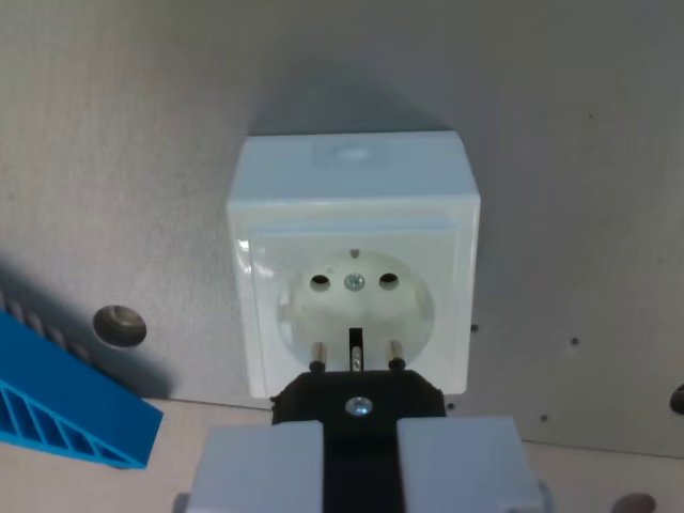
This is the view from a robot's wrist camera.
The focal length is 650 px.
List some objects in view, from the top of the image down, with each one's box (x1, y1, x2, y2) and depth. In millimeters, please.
- white power socket: [228, 131, 480, 398]; 156 mm
- blue plastic part: [0, 311, 162, 468]; 207 mm

